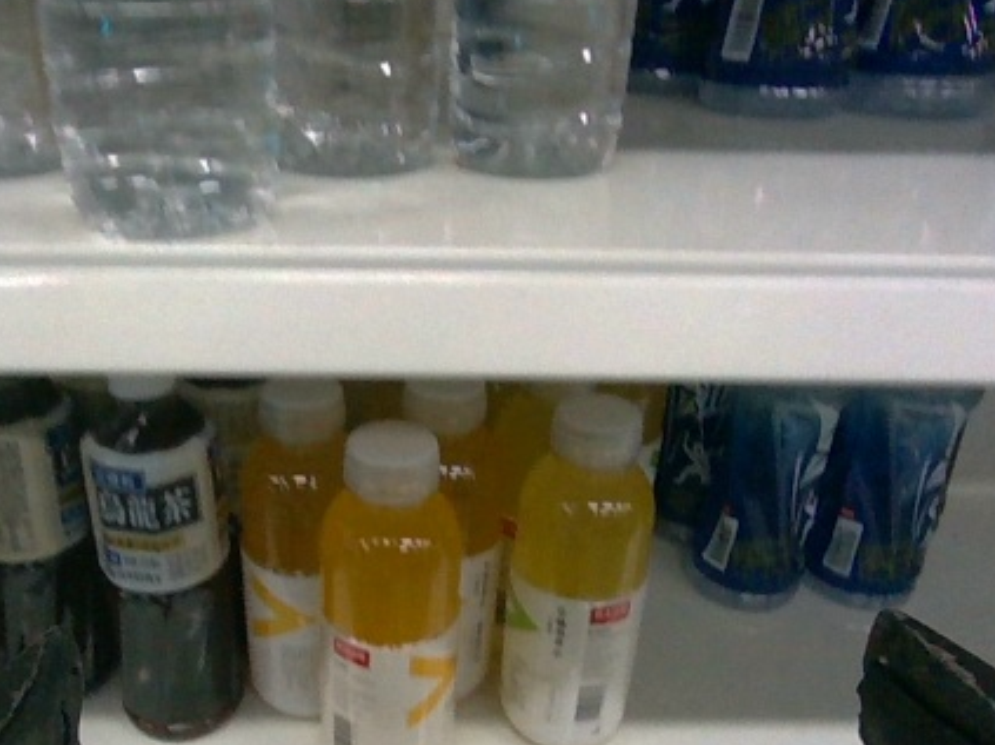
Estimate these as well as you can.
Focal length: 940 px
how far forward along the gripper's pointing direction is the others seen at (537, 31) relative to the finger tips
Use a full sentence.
The approach depth from the fingertips to the others seen at (537, 31) is about 26.3 centimetres.
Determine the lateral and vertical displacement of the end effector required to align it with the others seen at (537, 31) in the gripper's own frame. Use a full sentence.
To aim the arm at the others seen at (537, 31), jog it 3.9 centimetres right and 3.1 centimetres up.
